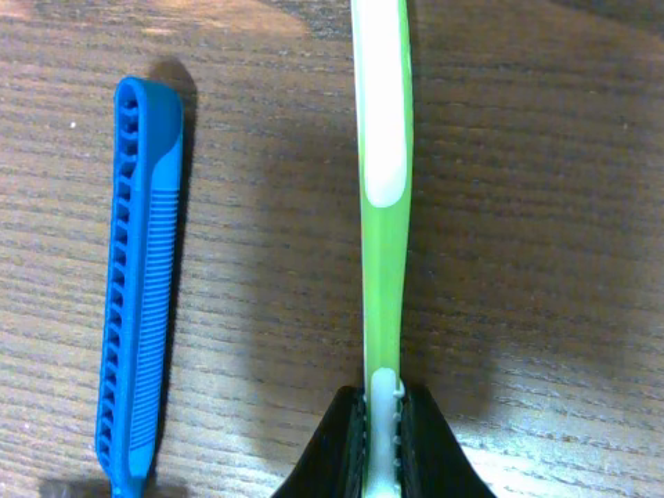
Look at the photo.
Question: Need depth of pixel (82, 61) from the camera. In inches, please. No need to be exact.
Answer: about 4 in

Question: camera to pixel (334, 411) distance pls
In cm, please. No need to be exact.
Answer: about 8 cm

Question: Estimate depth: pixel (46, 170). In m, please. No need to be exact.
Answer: about 0.11 m

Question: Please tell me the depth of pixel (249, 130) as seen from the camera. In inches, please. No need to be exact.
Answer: about 4 in

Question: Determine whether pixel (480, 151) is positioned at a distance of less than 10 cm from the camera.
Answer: yes

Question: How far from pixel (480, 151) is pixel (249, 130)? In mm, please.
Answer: about 47 mm

